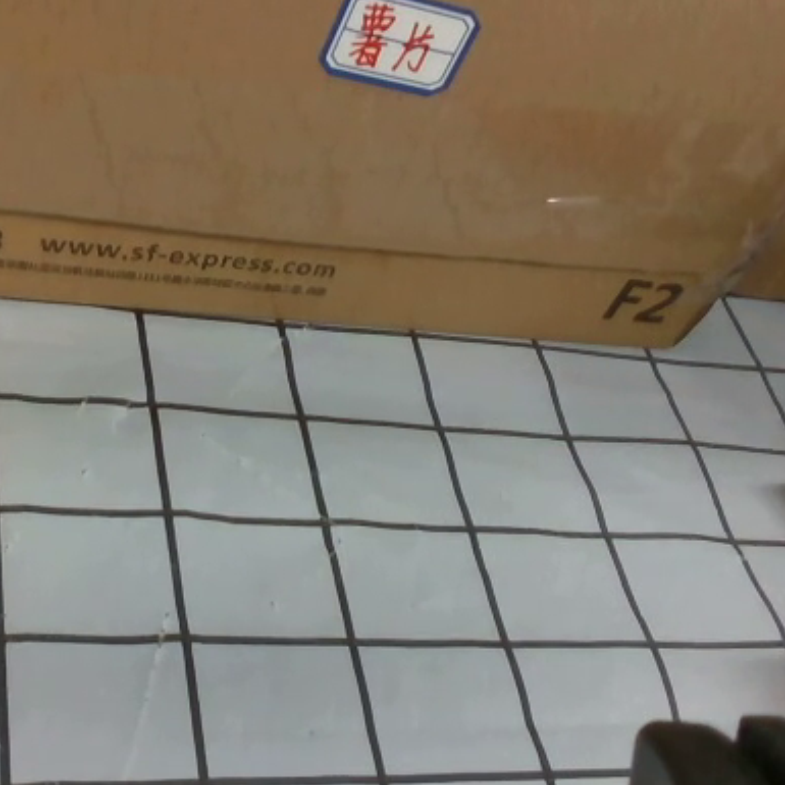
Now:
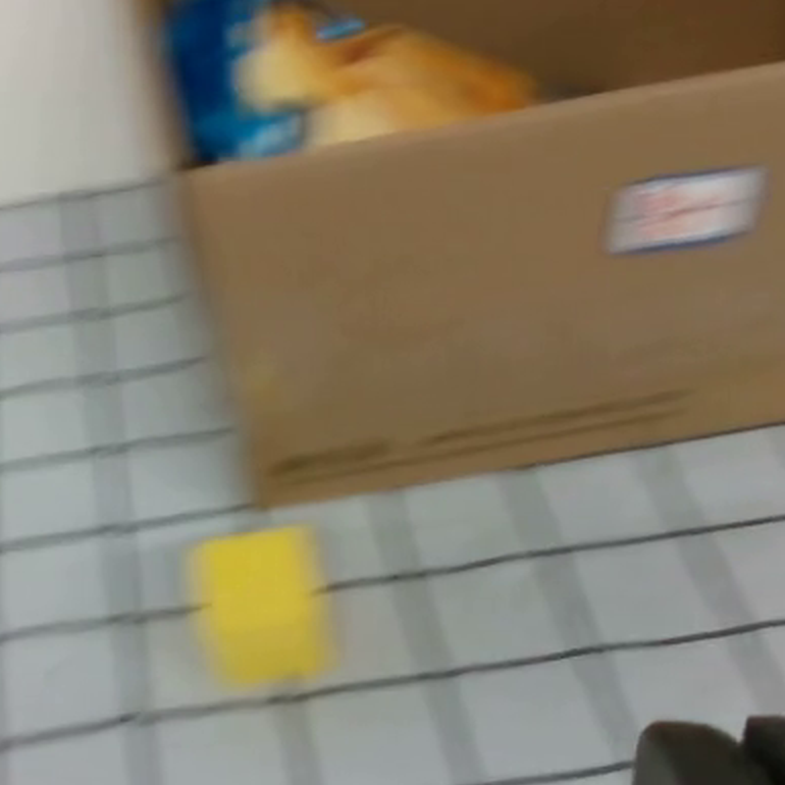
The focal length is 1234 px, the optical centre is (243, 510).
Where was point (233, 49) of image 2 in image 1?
out of view
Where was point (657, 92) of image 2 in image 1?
out of view
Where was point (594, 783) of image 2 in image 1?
[126, 657]
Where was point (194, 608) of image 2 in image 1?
out of view
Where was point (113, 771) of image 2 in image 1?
out of view
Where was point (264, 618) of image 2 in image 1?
out of view
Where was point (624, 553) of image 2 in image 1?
[224, 425]
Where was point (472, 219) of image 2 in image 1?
out of view
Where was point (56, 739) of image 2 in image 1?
out of view
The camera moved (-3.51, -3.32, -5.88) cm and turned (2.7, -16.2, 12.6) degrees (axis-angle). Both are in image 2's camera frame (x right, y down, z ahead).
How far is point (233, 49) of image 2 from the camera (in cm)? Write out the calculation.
Match in image 1: out of view, so can't triangulate
Depth by eye ≈ 43.7 cm
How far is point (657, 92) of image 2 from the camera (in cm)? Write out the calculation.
Match in image 1: out of view, so can't triangulate
Depth by eye ≈ 32.6 cm
